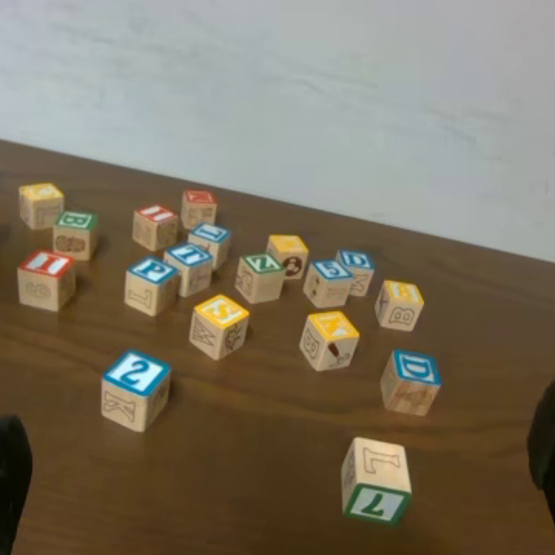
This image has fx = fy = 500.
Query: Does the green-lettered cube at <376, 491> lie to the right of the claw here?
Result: yes
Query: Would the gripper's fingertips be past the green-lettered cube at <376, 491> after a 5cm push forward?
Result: no
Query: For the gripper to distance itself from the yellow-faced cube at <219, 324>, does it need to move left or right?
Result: right
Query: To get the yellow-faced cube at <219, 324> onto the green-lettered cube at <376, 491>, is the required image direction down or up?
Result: down
